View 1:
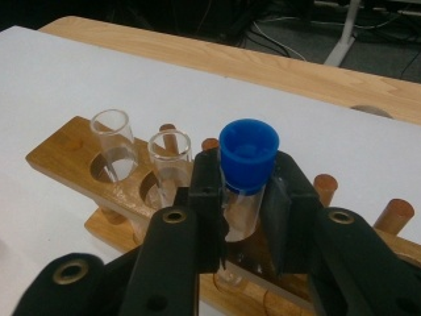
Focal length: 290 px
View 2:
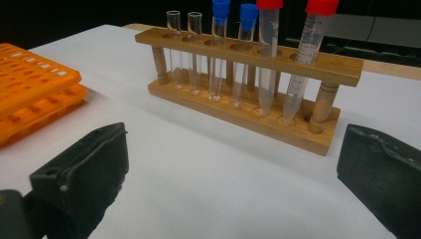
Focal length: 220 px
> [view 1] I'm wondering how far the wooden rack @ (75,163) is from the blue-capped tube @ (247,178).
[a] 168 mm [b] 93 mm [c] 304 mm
b
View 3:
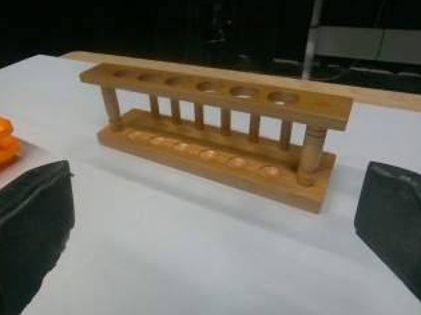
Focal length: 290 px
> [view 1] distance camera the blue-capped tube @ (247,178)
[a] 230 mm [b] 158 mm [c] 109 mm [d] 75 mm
d
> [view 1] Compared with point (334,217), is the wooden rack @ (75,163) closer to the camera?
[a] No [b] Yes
a
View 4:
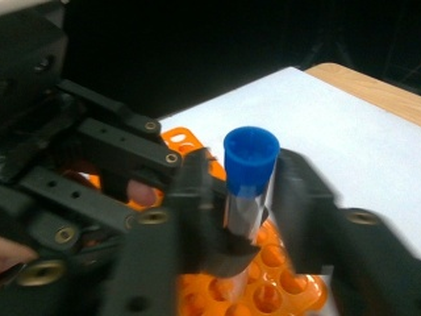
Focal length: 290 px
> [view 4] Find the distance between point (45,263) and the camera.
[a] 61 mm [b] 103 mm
a
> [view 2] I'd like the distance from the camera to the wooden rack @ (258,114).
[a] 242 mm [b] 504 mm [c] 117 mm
a
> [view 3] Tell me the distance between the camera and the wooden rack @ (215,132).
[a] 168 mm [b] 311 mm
b
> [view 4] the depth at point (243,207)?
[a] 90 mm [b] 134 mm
a
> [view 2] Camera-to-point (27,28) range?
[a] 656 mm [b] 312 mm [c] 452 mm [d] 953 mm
d
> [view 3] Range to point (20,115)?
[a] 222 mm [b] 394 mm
b
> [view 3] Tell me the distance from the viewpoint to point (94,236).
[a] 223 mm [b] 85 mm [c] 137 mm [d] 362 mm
a
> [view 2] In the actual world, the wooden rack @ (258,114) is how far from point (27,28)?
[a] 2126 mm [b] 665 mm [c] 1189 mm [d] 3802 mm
c
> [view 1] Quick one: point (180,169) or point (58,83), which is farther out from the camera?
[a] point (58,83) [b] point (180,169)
a
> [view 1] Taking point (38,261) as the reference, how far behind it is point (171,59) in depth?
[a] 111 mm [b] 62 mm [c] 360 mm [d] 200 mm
d
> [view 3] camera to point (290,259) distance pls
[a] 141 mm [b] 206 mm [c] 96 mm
b
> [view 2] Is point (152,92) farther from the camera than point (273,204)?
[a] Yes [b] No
a
